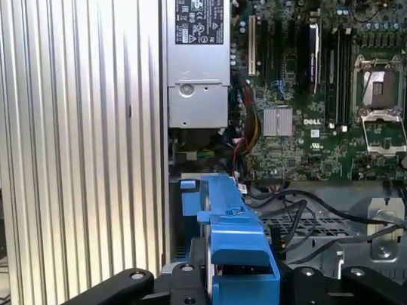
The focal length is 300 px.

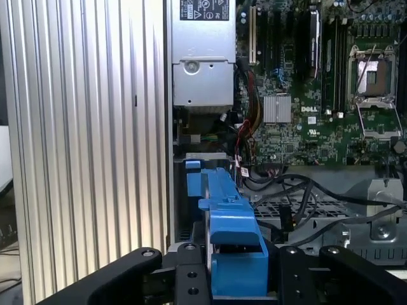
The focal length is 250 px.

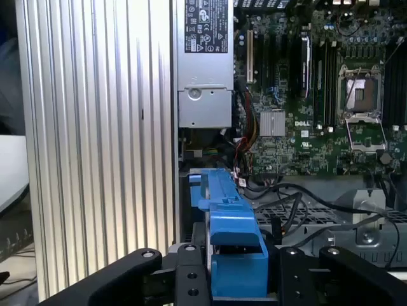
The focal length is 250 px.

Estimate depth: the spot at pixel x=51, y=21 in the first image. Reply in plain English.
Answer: Close to 48.4 centimeters.
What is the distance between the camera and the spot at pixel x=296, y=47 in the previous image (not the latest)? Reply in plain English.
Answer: 39.4 centimeters from the camera.
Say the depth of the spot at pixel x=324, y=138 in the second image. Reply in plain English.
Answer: I'd estimate 41.7 centimeters.
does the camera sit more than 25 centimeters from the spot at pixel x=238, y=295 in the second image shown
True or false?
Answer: false
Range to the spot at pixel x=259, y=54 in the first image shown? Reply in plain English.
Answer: The camera is 46.1 centimeters from the spot at pixel x=259, y=54 in the first image shown.
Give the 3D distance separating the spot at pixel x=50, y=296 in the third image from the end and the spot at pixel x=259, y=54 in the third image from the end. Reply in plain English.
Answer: Looks like 53.9 centimeters.
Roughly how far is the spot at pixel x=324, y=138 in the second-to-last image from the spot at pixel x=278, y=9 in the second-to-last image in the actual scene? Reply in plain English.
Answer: About 22.2 centimeters apart.
